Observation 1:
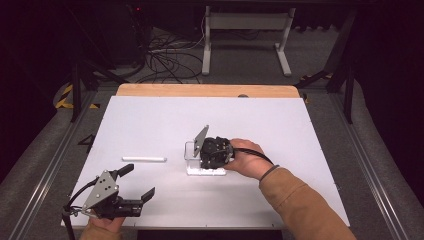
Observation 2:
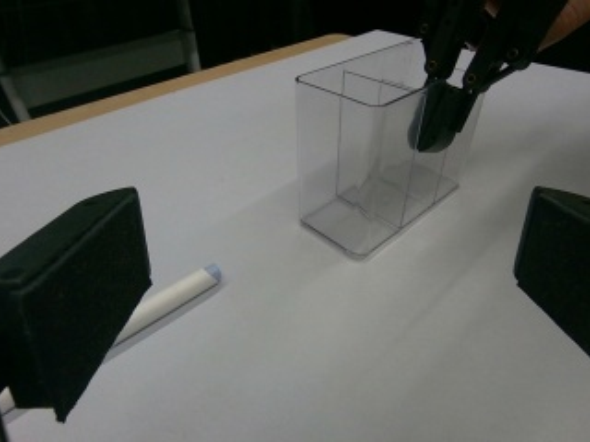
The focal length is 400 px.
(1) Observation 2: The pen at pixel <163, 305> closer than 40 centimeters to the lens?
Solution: yes
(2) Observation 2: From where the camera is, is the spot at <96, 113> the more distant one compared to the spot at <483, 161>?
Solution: yes
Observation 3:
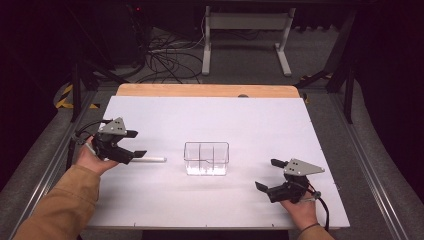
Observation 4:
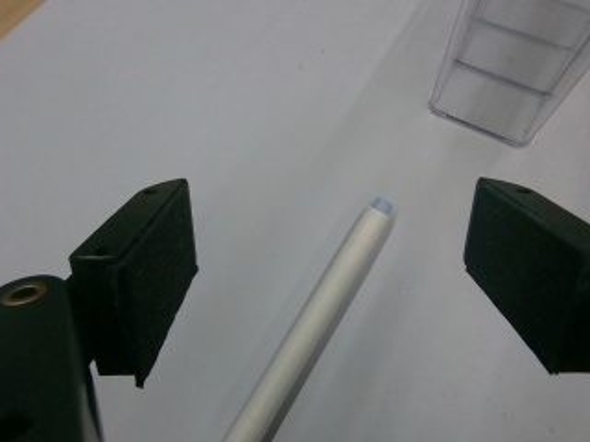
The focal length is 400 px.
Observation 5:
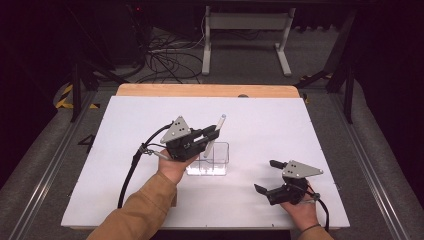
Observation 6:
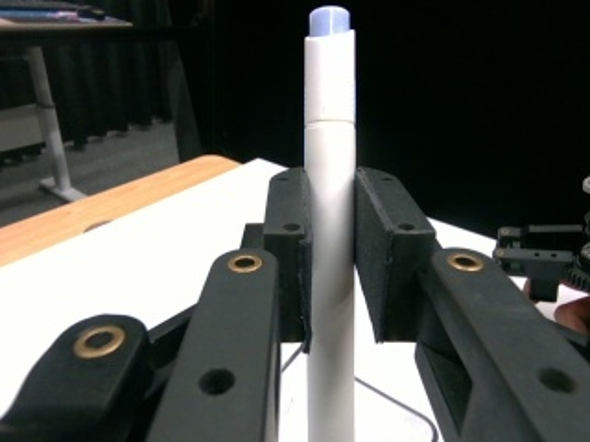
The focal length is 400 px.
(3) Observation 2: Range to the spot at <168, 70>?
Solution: ~192.7 centimeters
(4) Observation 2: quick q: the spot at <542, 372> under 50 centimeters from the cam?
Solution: yes
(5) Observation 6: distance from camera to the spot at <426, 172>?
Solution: ~75.6 centimeters
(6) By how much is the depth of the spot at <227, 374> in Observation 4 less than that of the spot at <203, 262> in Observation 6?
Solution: 19.3 centimeters
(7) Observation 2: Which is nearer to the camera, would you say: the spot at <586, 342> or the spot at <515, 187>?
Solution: the spot at <586, 342>
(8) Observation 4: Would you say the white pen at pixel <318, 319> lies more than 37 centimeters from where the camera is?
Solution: no
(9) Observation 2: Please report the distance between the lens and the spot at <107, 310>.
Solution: ~7.7 centimeters
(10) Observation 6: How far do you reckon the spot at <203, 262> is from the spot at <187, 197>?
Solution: ~13.2 centimeters
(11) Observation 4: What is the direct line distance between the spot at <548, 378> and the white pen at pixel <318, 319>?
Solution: ~10.5 centimeters
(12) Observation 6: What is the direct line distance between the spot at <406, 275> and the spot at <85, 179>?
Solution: ~216.1 centimeters
